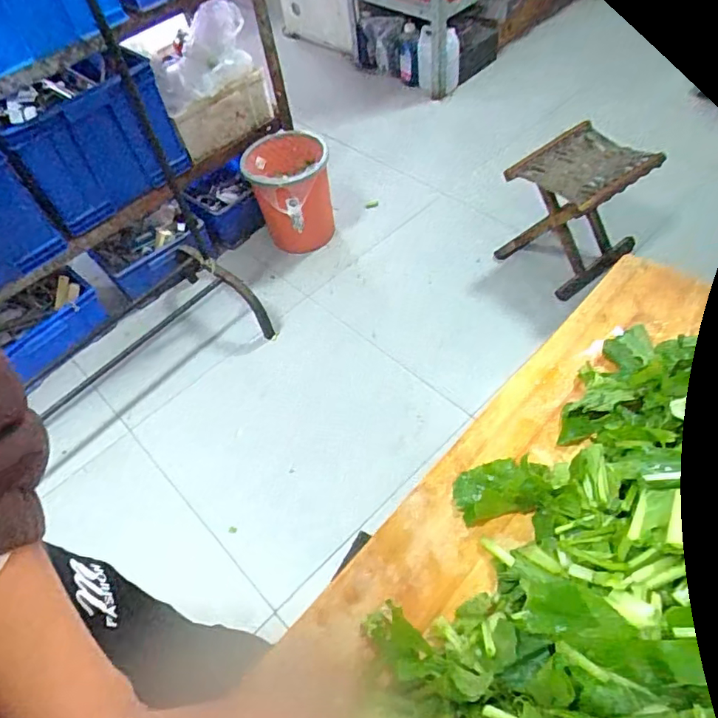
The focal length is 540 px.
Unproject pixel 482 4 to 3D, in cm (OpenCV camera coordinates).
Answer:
(53.7, -153.9, 234.2)

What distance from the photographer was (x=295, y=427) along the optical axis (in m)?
1.312

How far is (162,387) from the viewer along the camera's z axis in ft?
4.663

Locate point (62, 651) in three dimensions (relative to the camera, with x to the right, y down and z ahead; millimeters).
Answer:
(-135, 133, 245)

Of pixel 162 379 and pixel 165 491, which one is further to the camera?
pixel 162 379

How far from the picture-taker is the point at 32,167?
123.2cm

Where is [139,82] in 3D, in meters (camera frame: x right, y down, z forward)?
(-0.497, -0.627, 1.225)

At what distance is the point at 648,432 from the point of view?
0.338m

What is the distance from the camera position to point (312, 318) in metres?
1.524

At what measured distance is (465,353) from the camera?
1.341m

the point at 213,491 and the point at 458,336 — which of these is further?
the point at 458,336

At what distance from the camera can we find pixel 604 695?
25.8 centimetres

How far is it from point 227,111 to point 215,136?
8.6 centimetres

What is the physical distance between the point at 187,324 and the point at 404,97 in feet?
4.449

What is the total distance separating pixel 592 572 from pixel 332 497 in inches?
36.39

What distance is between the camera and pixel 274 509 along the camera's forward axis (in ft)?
3.868

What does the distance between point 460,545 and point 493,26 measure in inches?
107.22

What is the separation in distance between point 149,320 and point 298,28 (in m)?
1.809

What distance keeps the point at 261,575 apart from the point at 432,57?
2.189 m

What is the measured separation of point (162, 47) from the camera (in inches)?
62.67

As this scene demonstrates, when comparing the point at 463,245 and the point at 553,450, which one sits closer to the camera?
the point at 553,450

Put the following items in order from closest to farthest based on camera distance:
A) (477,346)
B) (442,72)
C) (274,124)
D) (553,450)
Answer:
1. (553,450)
2. (477,346)
3. (274,124)
4. (442,72)

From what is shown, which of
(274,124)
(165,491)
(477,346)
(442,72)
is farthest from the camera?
(442,72)
